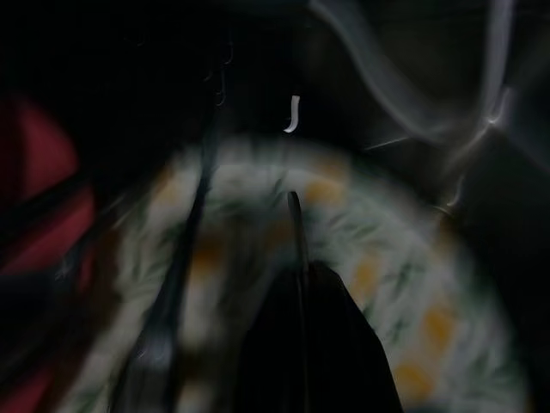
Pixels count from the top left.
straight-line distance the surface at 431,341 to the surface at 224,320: 88 mm
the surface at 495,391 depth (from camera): 137 mm
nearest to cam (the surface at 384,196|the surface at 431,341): The surface at 431,341
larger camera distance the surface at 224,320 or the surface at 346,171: The surface at 346,171
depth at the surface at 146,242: 155 mm
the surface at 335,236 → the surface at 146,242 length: 88 mm
